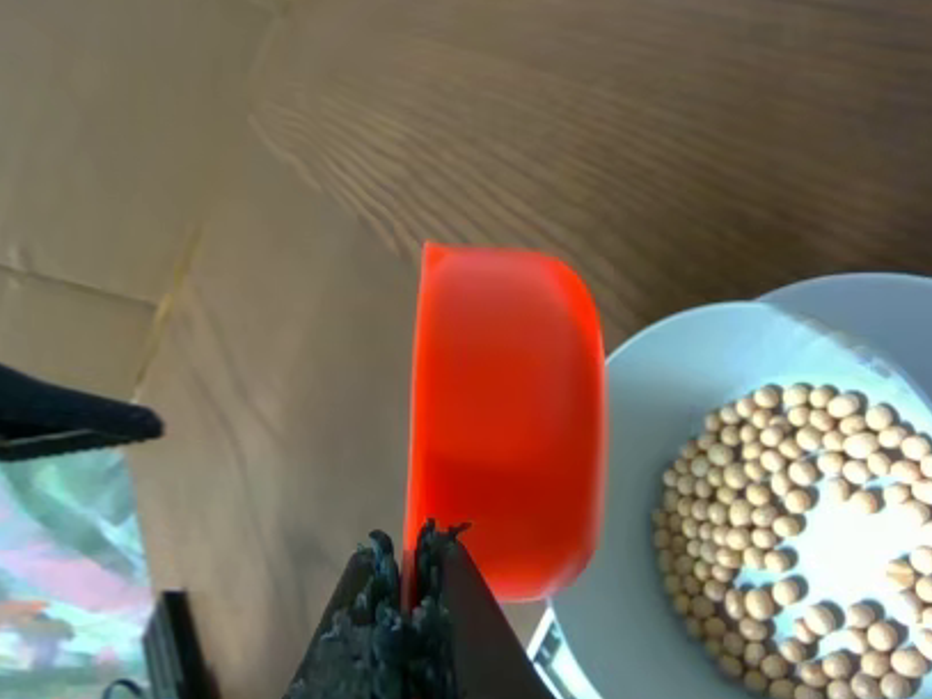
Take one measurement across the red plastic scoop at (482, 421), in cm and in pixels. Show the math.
Actual size: about 3.0 cm
Edges: (413, 418), (603, 428)
Size in pixels = sqrt((603 - 413)^2 + (428 - 418)^2) = 190 px
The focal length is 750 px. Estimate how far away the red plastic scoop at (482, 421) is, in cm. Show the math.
Distance from the camera = focal length * actual size / size in pixels = 750 * 3.0 / 190 = 11.8 cm
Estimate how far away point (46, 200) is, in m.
0.83
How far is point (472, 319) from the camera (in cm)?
11.6
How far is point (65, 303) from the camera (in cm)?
89.1
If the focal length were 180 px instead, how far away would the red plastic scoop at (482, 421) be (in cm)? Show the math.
Distance from the camera = focal length * actual size / size in pixels = 180 * 3.0 / 190 = 2.8 cm
